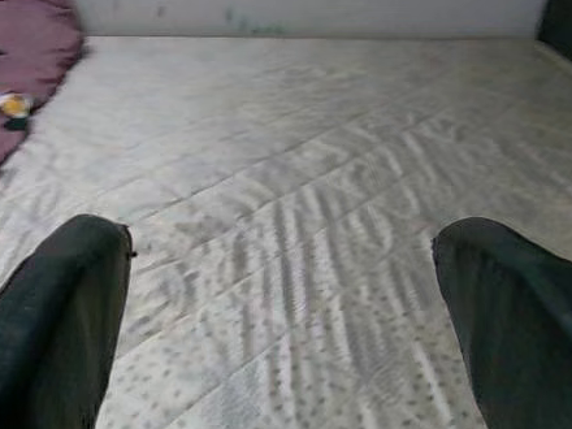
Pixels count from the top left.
> How far is pixel (113, 113) from me, looking through this camera, in millimeters?
Estimated at 1012 millimeters.
> Estimate how far pixel (176, 345) lies from pixel (113, 113) in the physical scene. In millimeters, please.
Looks like 597 millimeters.
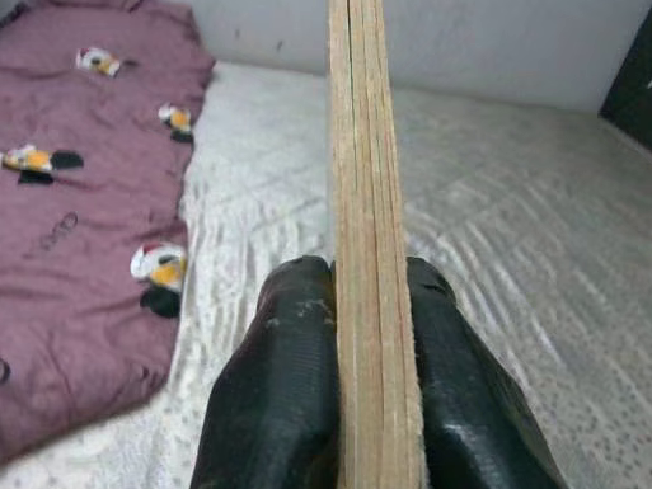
> How far is pixel (27, 40) from me, looking through this camera, in millimeters?
Estimated at 1113 millimeters.
> Estimate how far pixel (27, 40) lies from pixel (338, 64) in the physical scene. In millimeters, please.
Looks like 1277 millimeters.
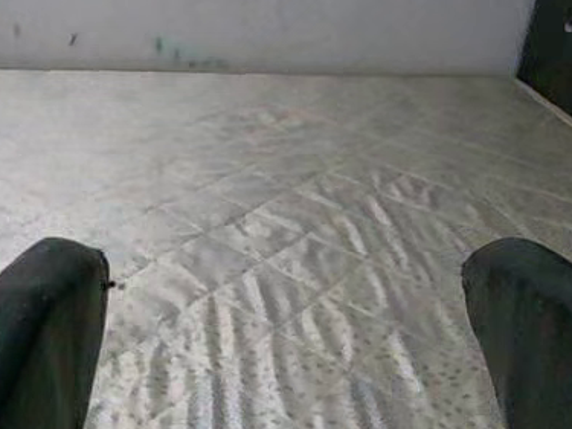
> How far is pixel (292, 122) from me, looking through this camera, in millimeters?
Estimated at 1178 millimeters.
> Estimate how far pixel (275, 408) lies from pixel (530, 99) in the physical scene. In millimeters, please.
Looks like 1026 millimeters.
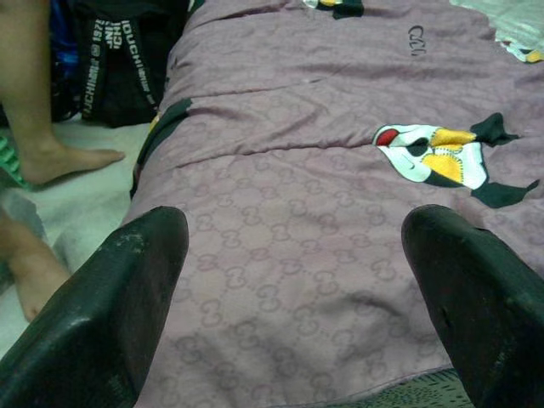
> How far is pixel (400, 144) from me, looking through this camera, in millimeters?
Estimated at 309 millimeters.
> Estimate how far pixel (65, 65) lies from pixel (410, 56) in the physical scene. In millimeters, please.
Looks like 1051 millimeters.
